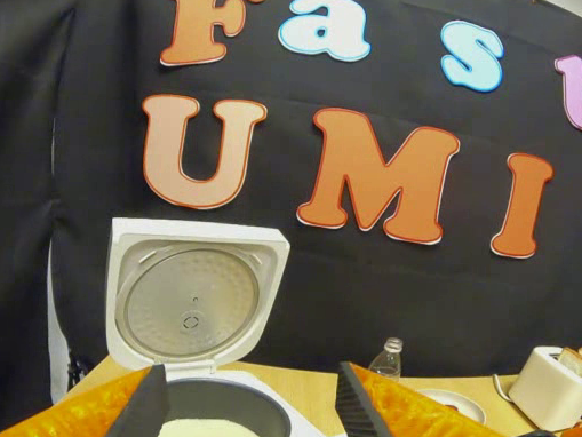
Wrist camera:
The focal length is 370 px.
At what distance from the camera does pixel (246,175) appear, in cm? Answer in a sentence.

The distance between the camera and pixel (246,175) comes out to 87.6 centimetres.

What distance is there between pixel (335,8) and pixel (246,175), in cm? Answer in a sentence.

Measured in 3D, the distance from pixel (335,8) to pixel (246,175) is 57.1 centimetres.

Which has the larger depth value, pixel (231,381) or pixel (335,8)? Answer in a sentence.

Looking at pixel (231,381) and pixel (335,8), the one further back is pixel (335,8).

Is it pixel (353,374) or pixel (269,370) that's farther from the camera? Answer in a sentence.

Comparing pixel (353,374) with pixel (269,370), the object at greater depth is pixel (269,370).

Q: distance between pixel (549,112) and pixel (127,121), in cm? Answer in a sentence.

Measured in 3D, the distance from pixel (549,112) to pixel (127,121) is 119.5 centimetres.

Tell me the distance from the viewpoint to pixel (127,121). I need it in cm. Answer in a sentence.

The distance from the camera to pixel (127,121) is 88.8 centimetres.

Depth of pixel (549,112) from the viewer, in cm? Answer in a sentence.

Pixel (549,112) has a depth from the camera of 82.0 centimetres.

